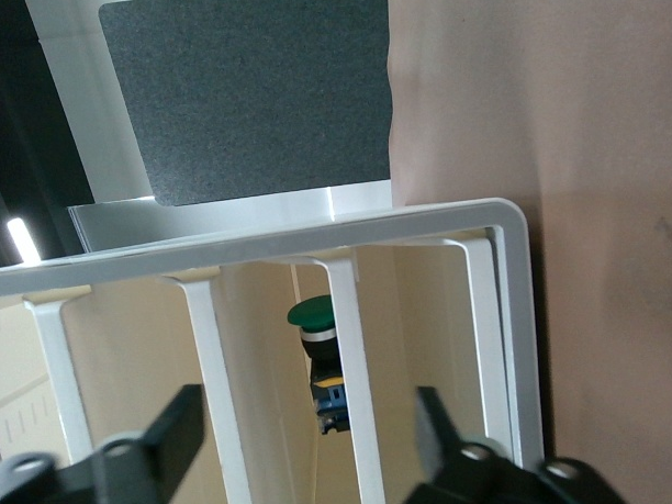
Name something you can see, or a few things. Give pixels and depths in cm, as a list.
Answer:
- green button (312, 316): 24.8 cm

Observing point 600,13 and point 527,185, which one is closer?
point 600,13

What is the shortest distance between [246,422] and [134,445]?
11.5 cm

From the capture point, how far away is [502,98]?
0.719ft

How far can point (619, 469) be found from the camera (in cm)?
15.3

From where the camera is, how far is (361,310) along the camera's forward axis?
205 millimetres

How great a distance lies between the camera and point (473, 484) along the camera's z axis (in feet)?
0.31

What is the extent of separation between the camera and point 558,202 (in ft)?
0.58

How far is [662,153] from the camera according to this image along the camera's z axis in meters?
0.12

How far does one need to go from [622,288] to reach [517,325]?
0.06 metres

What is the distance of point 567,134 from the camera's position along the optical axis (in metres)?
0.16

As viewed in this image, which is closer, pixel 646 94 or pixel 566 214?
pixel 646 94

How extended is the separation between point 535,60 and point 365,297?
0.13 m

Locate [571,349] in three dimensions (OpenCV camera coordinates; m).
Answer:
(0.099, 0.041, 0.179)

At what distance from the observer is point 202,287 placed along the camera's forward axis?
198mm

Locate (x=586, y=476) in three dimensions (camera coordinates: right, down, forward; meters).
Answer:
(0.059, 0.052, 0.098)

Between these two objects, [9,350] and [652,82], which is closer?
[652,82]

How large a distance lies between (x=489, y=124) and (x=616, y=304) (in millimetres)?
130
